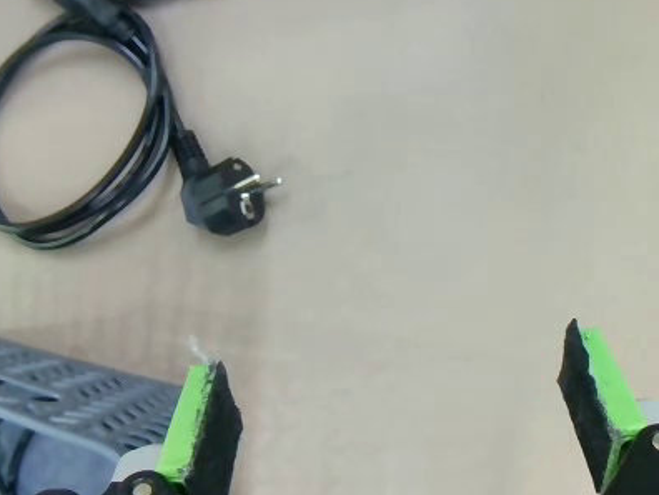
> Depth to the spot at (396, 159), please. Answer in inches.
I'd say 13 inches.
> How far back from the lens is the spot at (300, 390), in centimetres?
33 centimetres, roughly.
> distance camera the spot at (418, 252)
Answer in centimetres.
32 centimetres or so.
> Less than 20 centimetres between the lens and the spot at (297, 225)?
no
